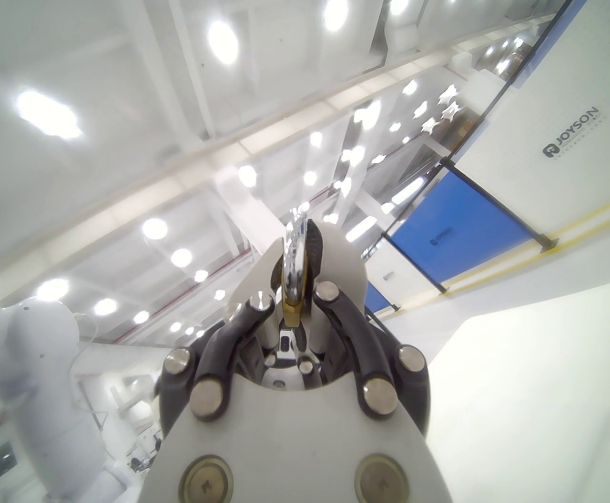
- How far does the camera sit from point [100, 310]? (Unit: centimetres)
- 493.7 cm
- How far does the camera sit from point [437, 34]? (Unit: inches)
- 210.9 in
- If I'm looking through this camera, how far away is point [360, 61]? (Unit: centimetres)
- 496.1 cm
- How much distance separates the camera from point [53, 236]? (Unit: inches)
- 134.2 in
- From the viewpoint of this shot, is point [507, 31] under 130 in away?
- no
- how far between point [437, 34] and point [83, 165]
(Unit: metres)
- 8.093 m
